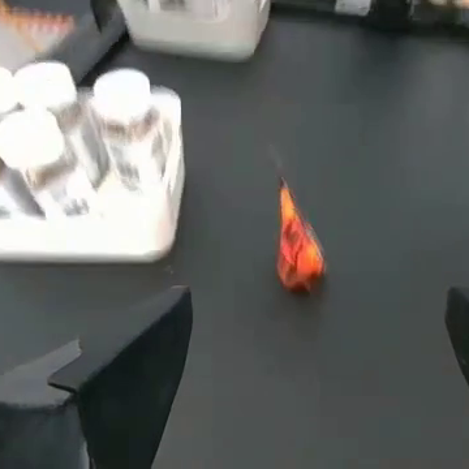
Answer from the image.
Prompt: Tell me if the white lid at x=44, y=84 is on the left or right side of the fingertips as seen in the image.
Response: left

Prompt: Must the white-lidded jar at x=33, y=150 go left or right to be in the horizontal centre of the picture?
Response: right

